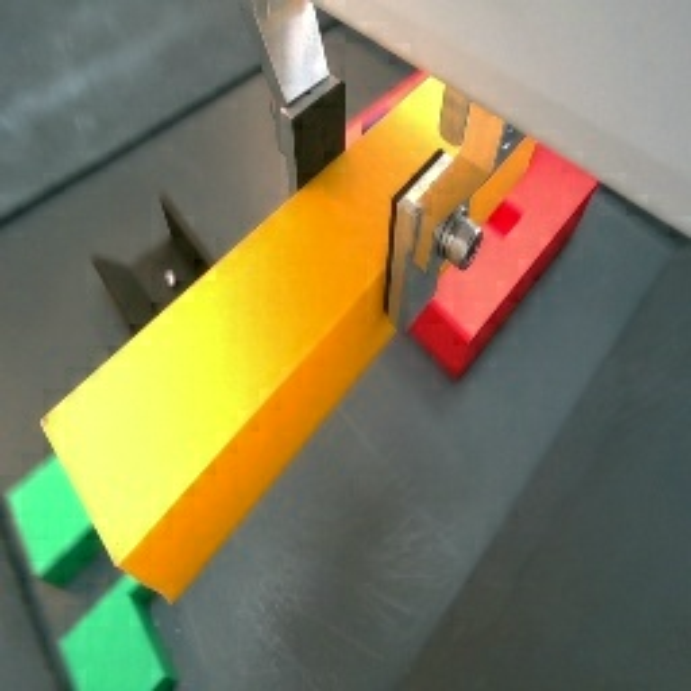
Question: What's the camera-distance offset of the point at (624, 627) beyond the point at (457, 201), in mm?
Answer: ~119 millimeters.

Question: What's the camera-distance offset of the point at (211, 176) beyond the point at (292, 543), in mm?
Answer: ~184 millimeters.

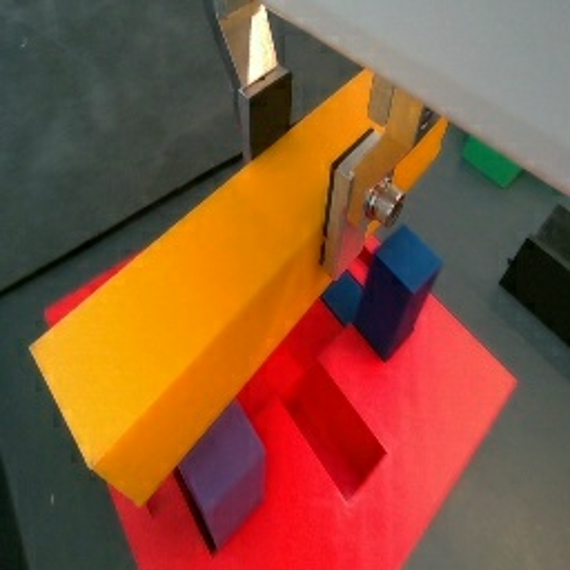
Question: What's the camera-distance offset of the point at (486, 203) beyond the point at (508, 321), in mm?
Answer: ~82 millimeters.

